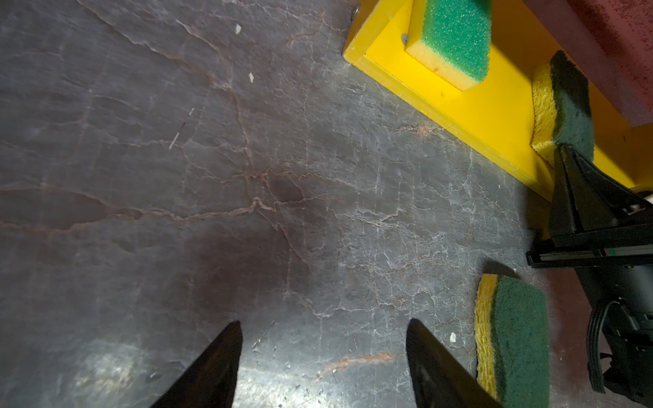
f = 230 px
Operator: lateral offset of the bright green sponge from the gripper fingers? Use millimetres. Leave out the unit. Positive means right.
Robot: 102
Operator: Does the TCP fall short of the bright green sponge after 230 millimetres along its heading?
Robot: No.
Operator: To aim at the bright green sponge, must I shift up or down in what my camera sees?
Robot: up
